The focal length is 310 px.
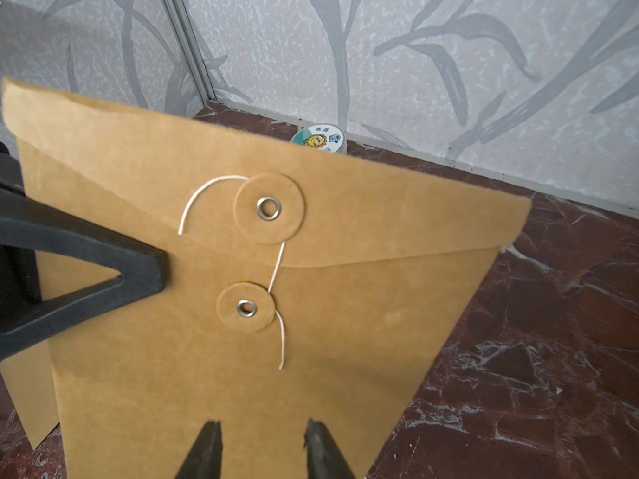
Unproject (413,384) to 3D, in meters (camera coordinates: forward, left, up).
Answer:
(0.153, -0.042, -0.063)

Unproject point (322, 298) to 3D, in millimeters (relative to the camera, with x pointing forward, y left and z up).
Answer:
(128, 0, -23)

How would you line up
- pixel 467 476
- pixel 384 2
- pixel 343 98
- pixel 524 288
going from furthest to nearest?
pixel 343 98 > pixel 384 2 > pixel 524 288 > pixel 467 476

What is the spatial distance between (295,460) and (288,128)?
0.59m

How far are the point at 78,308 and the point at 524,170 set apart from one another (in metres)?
0.58

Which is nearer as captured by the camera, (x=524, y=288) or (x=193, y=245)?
(x=193, y=245)

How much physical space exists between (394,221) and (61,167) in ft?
0.37

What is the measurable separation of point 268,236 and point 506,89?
0.48 meters

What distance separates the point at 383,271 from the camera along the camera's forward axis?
0.13m

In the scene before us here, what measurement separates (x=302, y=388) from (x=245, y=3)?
651mm

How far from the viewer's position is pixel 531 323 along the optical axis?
0.39 metres

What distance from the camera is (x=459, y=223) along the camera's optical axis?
0.392 ft

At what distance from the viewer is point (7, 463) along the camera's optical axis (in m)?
0.32

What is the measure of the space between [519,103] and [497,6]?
116mm

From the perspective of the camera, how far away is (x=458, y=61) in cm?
48.1

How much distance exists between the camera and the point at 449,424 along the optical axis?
1.100ft

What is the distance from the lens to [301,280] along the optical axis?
12.3cm

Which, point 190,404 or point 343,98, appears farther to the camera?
point 343,98

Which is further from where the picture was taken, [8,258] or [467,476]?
[467,476]

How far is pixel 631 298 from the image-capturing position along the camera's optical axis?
15.76 inches

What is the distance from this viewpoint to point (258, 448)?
0.16 meters

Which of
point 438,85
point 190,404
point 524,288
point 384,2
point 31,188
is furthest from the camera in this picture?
point 438,85

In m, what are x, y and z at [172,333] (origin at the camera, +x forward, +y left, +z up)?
(0.126, 0.064, -0.038)
